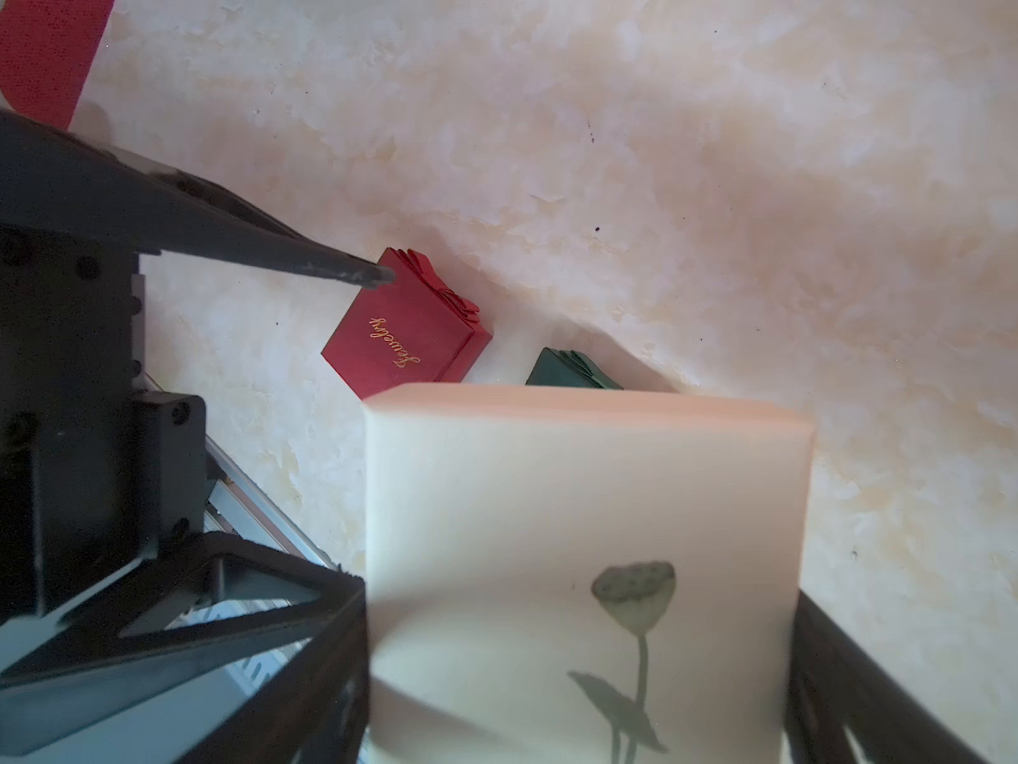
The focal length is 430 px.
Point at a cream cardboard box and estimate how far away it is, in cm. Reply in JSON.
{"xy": [585, 526], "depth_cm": 7.2}
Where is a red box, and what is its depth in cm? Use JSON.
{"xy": [411, 332], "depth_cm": 26.7}
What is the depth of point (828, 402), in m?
0.234
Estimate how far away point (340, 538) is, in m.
0.321
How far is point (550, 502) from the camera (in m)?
0.072
